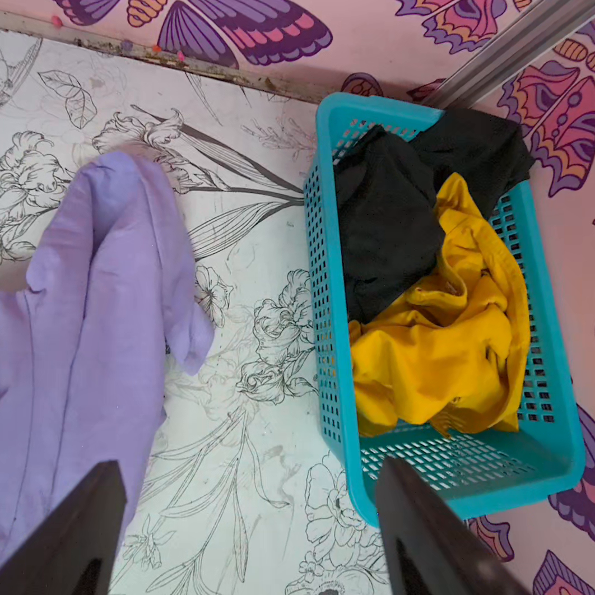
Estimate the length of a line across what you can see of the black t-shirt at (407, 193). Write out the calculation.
Physical size ≈ 12.4 cm
Edge pixels: (359, 141), (445, 234)
Size in pixels = √((445 − 359)² + (234 − 141)²) = 127 px
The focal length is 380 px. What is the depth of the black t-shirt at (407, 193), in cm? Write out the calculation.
Distance = focal length × physical size / size in pixels = 380 × 12.4 / 127 = 37.1 cm
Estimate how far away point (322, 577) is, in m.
0.362
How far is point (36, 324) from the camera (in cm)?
28.0
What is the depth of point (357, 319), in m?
0.377
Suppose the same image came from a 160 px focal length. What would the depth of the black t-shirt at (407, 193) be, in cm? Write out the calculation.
Distance = focal length × physical size / size in pixels = 160 × 12.4 / 127 = 15.6 cm
